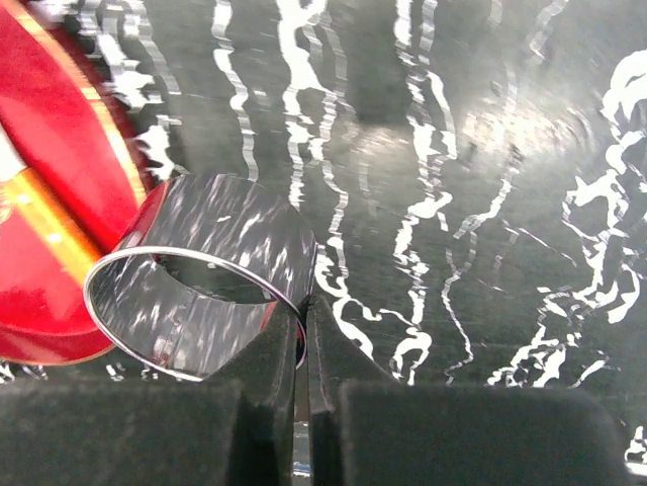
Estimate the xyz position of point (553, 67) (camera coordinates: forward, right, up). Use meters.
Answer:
(0.200, 0.103, 0.079)

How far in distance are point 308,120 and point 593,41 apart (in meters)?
0.13

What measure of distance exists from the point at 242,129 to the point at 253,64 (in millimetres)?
35

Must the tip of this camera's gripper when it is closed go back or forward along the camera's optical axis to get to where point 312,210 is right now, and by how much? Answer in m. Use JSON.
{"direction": "forward", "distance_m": 0.110}

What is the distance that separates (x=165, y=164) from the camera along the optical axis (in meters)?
0.26

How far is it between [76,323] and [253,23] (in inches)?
10.68

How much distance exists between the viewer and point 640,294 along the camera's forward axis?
0.822 ft

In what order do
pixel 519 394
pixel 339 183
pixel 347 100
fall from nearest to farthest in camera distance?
pixel 519 394, pixel 347 100, pixel 339 183

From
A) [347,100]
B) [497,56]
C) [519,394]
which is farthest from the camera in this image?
[347,100]

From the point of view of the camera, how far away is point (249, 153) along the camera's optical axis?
0.25 m

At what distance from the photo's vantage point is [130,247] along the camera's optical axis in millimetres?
117

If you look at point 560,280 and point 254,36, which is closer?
point 254,36

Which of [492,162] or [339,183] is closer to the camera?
[492,162]

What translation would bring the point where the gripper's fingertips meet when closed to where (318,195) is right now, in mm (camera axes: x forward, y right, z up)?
(105, 10, 46)

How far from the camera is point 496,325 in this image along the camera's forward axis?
27.9cm

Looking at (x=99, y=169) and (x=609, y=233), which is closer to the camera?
(x=609, y=233)

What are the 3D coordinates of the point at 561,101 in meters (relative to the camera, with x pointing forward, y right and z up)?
(0.207, 0.111, 0.066)

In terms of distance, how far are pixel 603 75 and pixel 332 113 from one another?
0.12m

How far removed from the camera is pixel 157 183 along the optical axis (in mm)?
268

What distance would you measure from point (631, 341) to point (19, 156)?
396 millimetres

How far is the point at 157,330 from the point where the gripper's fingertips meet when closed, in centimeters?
4.9

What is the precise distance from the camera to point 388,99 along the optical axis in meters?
0.22

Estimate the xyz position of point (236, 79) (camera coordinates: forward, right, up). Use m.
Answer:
(0.227, -0.046, 0.085)

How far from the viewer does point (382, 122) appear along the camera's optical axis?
22.6 cm

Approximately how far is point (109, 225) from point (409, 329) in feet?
0.69

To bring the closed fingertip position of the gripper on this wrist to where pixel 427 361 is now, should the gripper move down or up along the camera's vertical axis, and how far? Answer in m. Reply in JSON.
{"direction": "down", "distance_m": 0.063}

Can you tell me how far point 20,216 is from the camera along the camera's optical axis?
29.7cm
